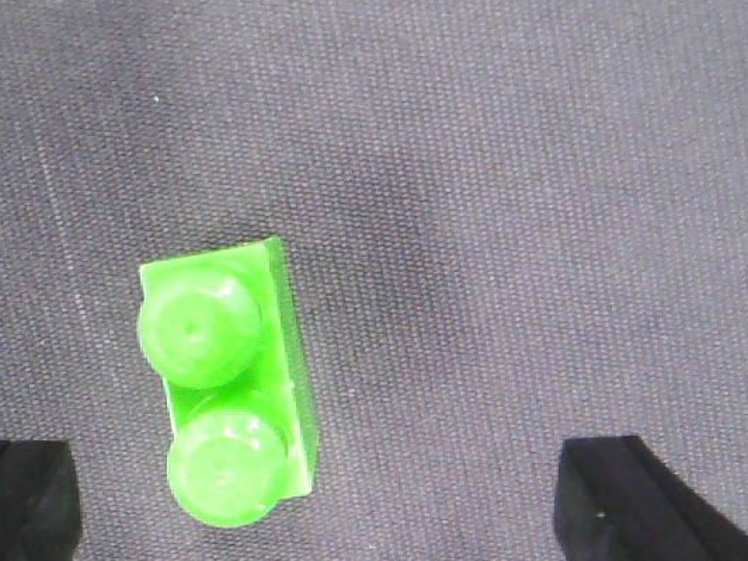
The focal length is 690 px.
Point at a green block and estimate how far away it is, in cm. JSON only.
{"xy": [219, 327], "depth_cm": 13.0}
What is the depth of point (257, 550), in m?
0.20
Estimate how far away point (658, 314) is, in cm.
19.3
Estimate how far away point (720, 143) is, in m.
0.19
